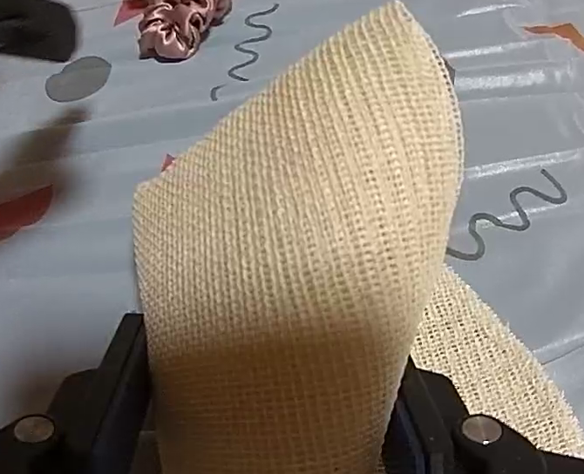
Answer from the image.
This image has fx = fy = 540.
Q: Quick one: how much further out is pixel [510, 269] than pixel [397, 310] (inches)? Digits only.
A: 2.1
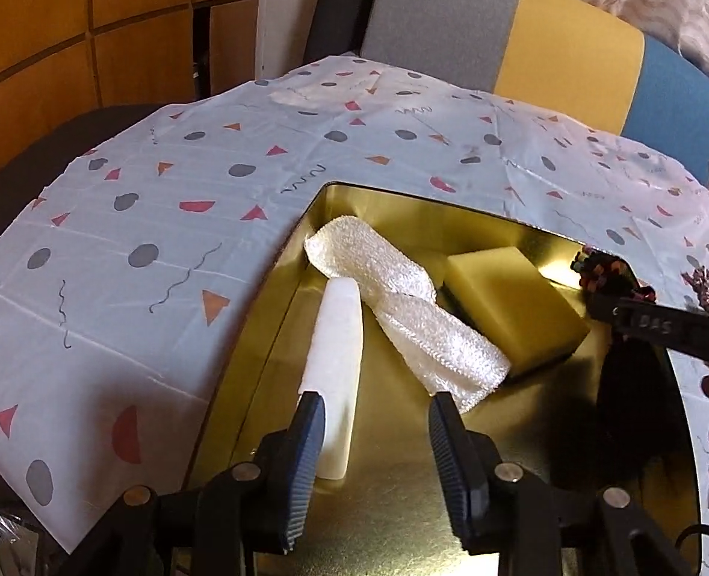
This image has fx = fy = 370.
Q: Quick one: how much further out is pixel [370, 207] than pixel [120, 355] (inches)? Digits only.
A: 3.1
